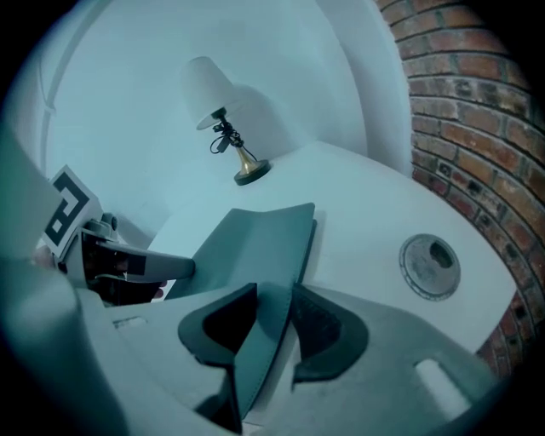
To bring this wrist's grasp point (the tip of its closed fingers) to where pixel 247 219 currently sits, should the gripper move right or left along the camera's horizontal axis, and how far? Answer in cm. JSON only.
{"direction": "left", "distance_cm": 2.8}

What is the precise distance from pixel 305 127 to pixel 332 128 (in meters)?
0.111

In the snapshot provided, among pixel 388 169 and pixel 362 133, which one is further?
pixel 362 133

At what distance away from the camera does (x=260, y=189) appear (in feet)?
1.042

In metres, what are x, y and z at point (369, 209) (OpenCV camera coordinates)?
(0.124, -0.010, 0.142)

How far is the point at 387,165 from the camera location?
359 millimetres

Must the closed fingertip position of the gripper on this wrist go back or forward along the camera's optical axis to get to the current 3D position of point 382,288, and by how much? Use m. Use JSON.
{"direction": "back", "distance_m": 0.025}

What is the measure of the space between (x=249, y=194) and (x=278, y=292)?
262mm

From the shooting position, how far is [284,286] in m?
0.108

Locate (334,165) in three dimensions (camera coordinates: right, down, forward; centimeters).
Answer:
(13.6, -11.5, 25.6)

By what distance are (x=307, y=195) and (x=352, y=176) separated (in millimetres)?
90

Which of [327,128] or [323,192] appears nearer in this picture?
[323,192]

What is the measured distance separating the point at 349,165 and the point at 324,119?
0.309 metres

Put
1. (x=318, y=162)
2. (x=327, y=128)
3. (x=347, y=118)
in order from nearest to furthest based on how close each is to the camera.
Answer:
(x=318, y=162)
(x=347, y=118)
(x=327, y=128)

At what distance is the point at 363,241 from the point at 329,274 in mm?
52

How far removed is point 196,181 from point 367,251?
2.071ft

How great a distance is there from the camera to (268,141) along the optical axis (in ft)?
1.457

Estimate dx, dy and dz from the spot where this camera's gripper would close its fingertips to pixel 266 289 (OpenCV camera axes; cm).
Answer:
(0.1, 1.4, 0.4)

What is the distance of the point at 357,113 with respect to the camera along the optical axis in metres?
0.284

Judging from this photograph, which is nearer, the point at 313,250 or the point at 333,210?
the point at 313,250

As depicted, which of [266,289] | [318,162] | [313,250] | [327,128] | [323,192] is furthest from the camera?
[327,128]

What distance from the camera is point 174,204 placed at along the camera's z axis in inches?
22.86

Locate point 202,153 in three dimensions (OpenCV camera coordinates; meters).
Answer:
(-0.283, -0.259, 0.451)

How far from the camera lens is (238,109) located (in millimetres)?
322

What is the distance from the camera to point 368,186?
6.73 inches

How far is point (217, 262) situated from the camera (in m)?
0.148

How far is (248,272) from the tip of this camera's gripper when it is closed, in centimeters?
2.7
